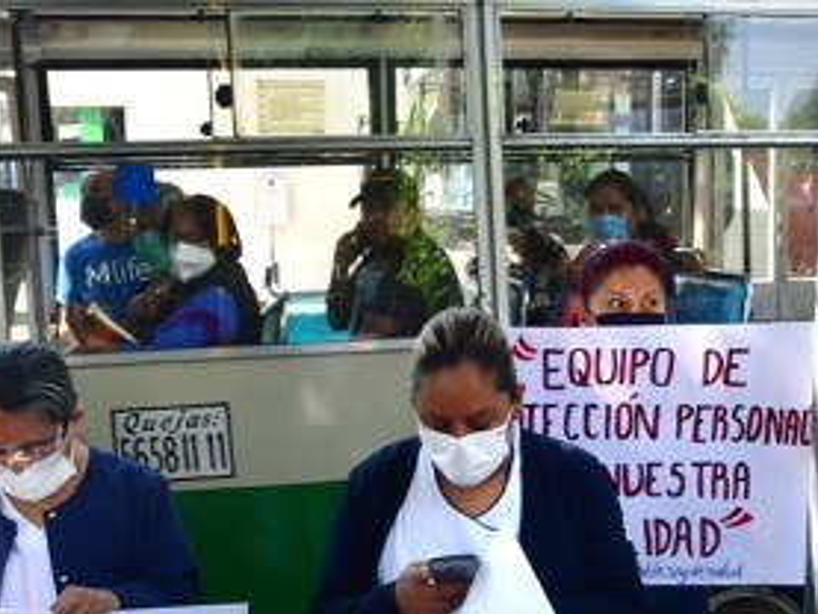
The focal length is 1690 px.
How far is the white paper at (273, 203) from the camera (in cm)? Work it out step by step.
Endpoints: (273, 174), (273, 227)
Real size ≈ 15.2 cm
Apparent size = 227 - 174 = 53 px
Depth = focal length * real size / apparent size = 1690 * 15.2 / 53 = 484.7 cm
